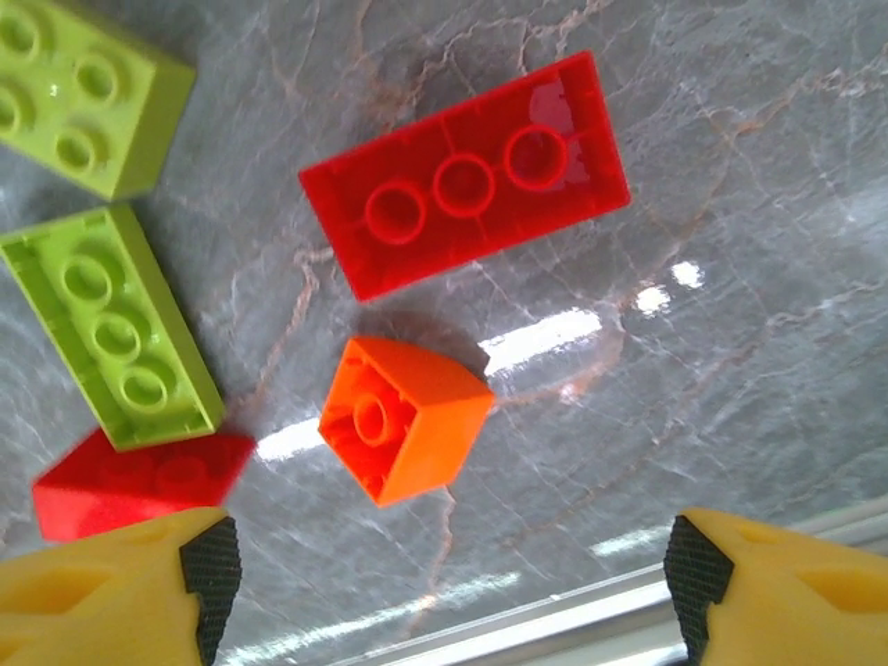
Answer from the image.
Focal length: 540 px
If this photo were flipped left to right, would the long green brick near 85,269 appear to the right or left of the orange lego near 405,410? Right.
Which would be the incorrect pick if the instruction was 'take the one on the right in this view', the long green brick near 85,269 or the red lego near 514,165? The long green brick.
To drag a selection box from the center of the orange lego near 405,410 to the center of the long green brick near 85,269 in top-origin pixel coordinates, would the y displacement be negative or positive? Negative.
